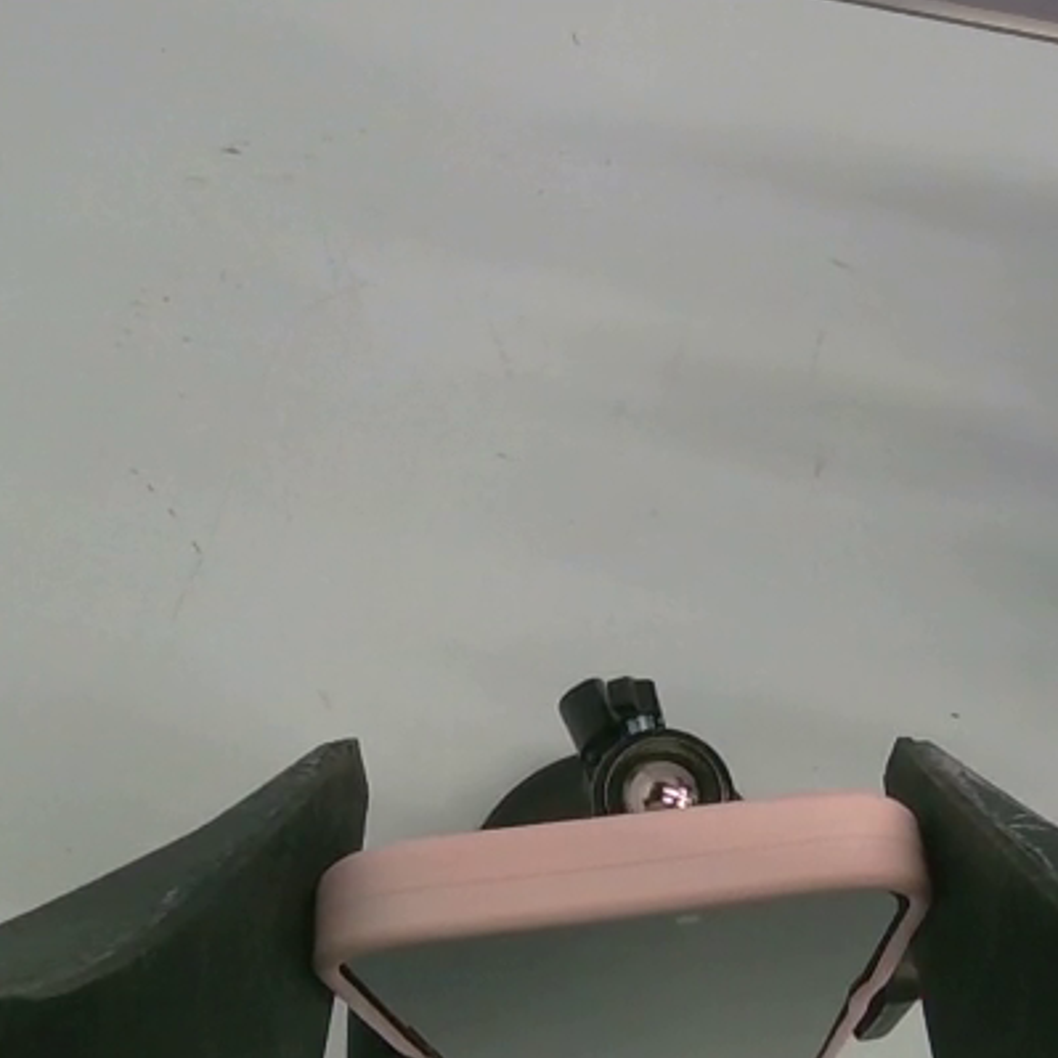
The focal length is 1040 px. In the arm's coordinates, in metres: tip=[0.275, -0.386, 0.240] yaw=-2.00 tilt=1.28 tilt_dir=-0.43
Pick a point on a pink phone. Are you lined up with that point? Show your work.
Pink phone: at (648, 961)
Spot straight below the gripper: (655, 934)
Gap right in the image ≈ 0.000 m
Gap up in the image ≈ -0.030 m
Image right, in the arm's axes = (cos(yaw), sin(yaw)) = (cos(-2.00), sin(-2.00)) = (-0.416, -0.909)
Image up, in the arm's axes = (-sin(yaw), cos(yaw)) = (0.909, -0.416)
Move = gap right · image right + gap up · image up = 0.000 · (-0.416, -0.909) + (-0.030) · (0.909, -0.416) = (-0.027, 0.012) m
Target = tip + move = (0.275, -0.386) + (-0.027, 0.012) = (0.248, -0.374) m
Distance to move = √((-0.027)² + 0.012²) = 0.030 m
Lined up (within 0.02 m)? 0.030 ≥ 0.02, so no
